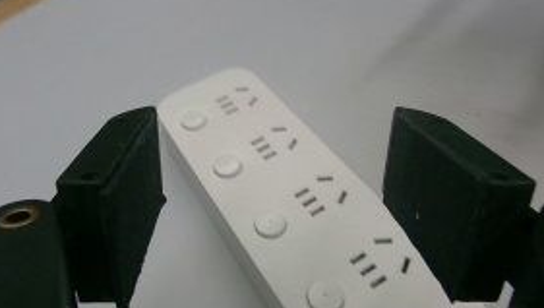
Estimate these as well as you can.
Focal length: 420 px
camera-to-pixel (x=35, y=150) minus camera-to-pixel (x=215, y=307)? In centimeters, please. Just the number. 8.0
quick q: pixel (x=330, y=154) farther from cam than pixel (x=120, y=35)? No.
Is the distance from the camera to pixel (x=326, y=88) greater than the distance to the power strip seen at (x=304, y=219)? Yes.
Say how much deeper pixel (x=364, y=105) sits than pixel (x=314, y=291). In centimeters, please. Just the number. 11.5
